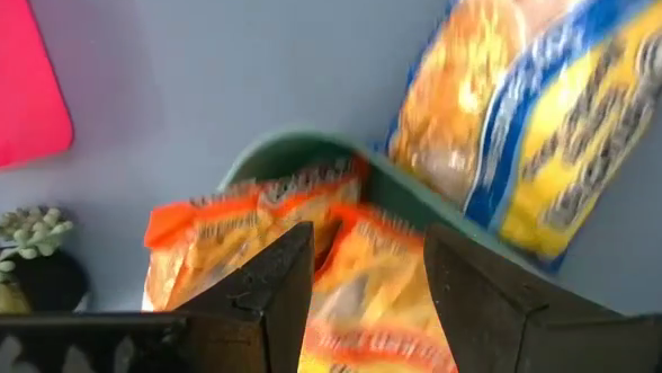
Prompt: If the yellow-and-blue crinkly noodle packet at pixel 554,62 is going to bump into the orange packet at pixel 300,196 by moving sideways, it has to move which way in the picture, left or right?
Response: left

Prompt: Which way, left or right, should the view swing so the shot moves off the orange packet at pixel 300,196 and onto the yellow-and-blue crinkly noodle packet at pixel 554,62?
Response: right

